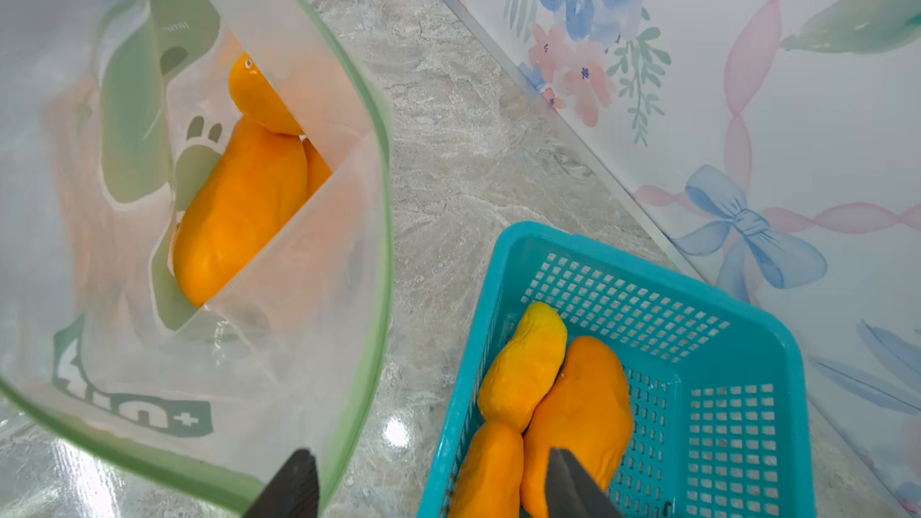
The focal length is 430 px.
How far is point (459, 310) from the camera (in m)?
0.45
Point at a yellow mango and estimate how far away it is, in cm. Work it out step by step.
Location: (518, 381)
Opposite edges: (500, 352), (552, 384)
Size in pixels = √((552 - 500)² + (384 - 352)²) = 61 px
Real size ≈ 5.2 cm
Depth = focal length × real size / size in pixels = 430 × 5.2 / 61 = 36.7 cm
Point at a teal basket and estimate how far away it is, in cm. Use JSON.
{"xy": [714, 472], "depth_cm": 37.9}
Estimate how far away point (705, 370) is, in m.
0.42
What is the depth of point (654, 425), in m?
0.42
